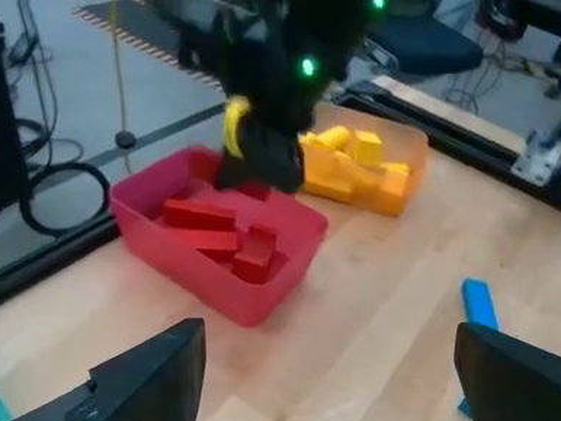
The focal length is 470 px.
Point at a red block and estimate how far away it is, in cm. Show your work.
Location: (188, 215)
Edge pixels: (163, 212), (234, 219)
Size in pixels = √((234 − 163)² + (219 − 212)²) = 71 px
True size ≈ 7.5 cm
Distance = focal length × true size ÷ size in pixels = 470 × 7.5 ÷ 71 = 49.6 cm
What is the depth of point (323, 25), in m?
0.300
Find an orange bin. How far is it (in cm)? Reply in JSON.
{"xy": [375, 195], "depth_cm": 58.0}
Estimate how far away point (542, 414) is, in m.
0.076
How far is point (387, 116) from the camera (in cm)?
75.6
